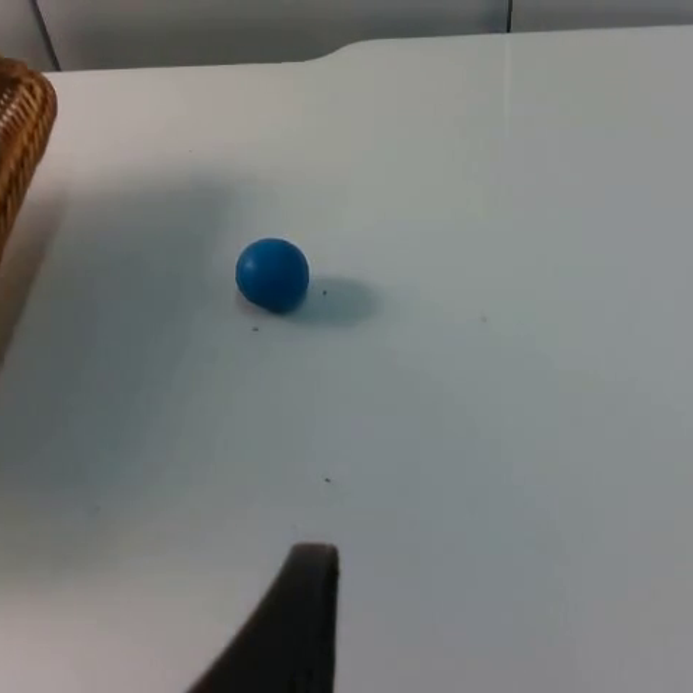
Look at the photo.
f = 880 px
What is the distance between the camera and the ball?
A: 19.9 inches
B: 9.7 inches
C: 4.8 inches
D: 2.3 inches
A: 19.9 inches
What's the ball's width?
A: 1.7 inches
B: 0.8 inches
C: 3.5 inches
A: 1.7 inches
